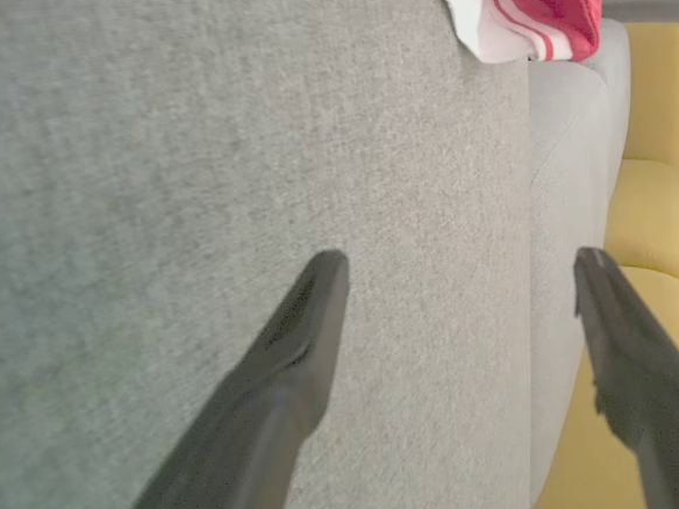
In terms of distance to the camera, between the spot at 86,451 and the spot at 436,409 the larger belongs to the spot at 436,409.
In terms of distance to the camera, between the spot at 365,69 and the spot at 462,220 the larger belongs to the spot at 462,220.
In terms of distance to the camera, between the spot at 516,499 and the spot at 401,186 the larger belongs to the spot at 516,499.
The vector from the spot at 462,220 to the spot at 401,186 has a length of 6 cm.
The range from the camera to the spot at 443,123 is 20 cm.
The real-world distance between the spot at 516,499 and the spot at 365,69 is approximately 34 cm.
